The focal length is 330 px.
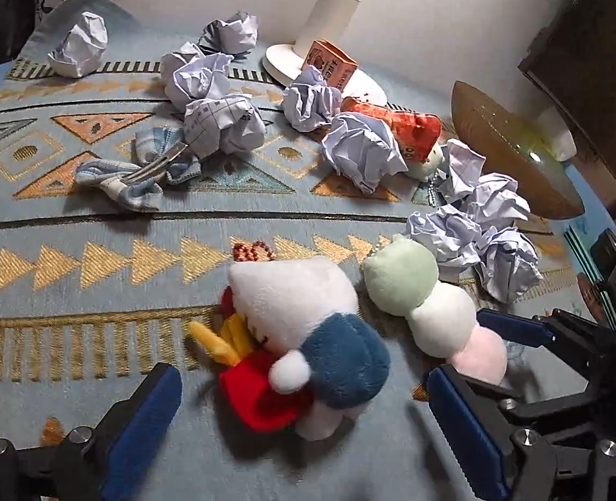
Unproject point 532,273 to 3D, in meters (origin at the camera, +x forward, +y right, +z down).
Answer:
(0.211, 0.172, 0.014)

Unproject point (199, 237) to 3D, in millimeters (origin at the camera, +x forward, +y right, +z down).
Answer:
(174, -59, -8)

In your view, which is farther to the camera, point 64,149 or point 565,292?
point 565,292

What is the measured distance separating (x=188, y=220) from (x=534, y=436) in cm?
18.4

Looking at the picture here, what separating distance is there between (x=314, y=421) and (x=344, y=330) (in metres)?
0.039

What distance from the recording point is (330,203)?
0.763ft

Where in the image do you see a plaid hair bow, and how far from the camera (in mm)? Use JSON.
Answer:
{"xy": [138, 169], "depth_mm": 166}

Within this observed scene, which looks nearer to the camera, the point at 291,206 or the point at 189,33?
the point at 291,206

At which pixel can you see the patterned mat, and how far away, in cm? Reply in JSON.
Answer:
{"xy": [36, 266], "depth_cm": 12.4}

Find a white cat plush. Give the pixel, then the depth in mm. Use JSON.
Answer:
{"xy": [305, 325], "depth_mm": 123}

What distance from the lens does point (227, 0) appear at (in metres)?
0.323

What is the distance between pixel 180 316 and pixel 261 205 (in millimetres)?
90

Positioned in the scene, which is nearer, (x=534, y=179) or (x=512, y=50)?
(x=534, y=179)

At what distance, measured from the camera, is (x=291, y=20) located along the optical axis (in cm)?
37.4

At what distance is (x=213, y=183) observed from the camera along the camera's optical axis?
20.2cm

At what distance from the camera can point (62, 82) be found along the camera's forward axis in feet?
0.687

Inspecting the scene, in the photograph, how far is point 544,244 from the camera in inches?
14.80

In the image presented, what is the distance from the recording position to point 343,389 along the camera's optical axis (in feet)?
0.369

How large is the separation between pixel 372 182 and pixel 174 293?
166 mm

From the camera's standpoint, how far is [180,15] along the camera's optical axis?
1.041ft
